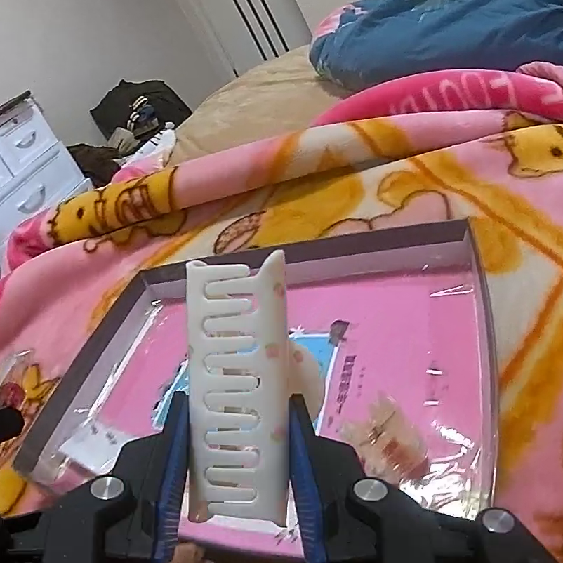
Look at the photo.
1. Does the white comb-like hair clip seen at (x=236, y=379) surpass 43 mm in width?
No
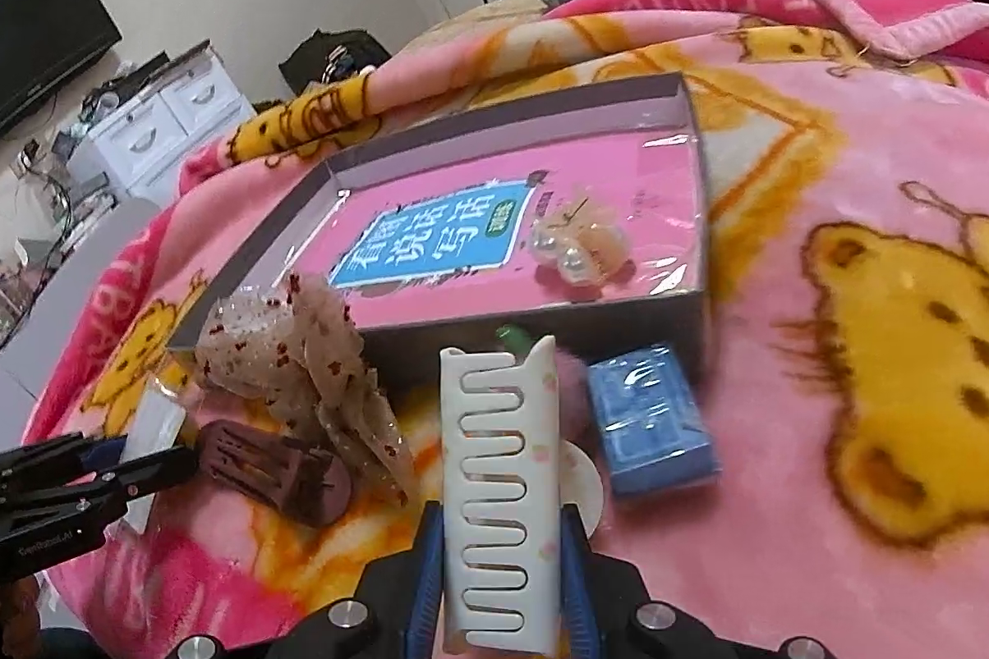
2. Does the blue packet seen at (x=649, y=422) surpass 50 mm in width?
No
